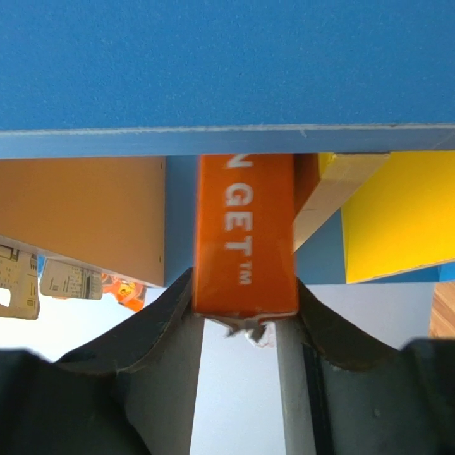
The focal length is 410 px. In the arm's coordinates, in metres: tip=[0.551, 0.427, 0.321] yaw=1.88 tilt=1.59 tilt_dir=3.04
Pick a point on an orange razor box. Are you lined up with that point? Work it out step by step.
Orange razor box: pixel (245, 282)
Where the gripper would land, going straight down: (236, 272)
Error right in the picture ≈ 0.024 m
Error up in the picture ≈ -0.040 m
Picture right, in the arm's axes = (cos(yaw), sin(yaw)) = (cos(1.88), sin(1.88)) = (-0.304, 0.953)
Picture up, in the arm's axes = (-sin(yaw), cos(yaw)) = (-0.953, -0.304)
Move = error right · picture right + error up · picture up = 0.024 · (-0.304, 0.953) + (-0.040) · (-0.953, -0.304) = (0.031, 0.035) m
Target = tip + move = (0.551, 0.427) + (0.031, 0.035) = (0.582, 0.462) m
Distance to move = √(0.031² + 0.035²) = 0.047 m
Lined up (within 0.02 m)? 0.047 ≥ 0.02, so no
